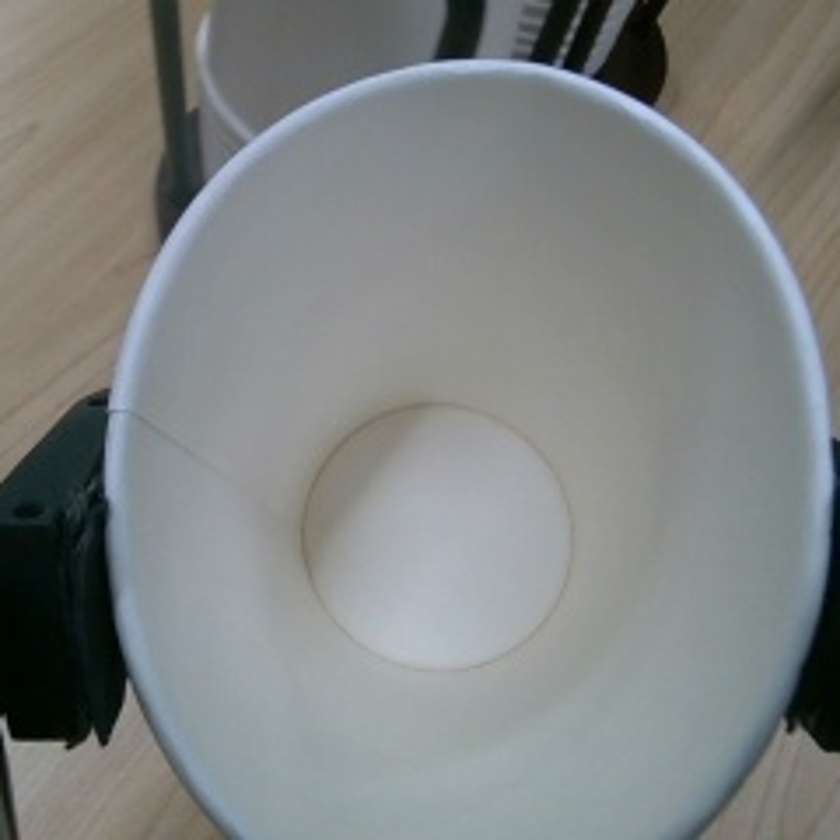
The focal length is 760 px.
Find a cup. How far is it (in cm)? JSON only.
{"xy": [467, 474], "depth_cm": 13.9}
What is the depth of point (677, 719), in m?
0.075
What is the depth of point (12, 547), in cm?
6.6
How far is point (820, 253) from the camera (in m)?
0.253
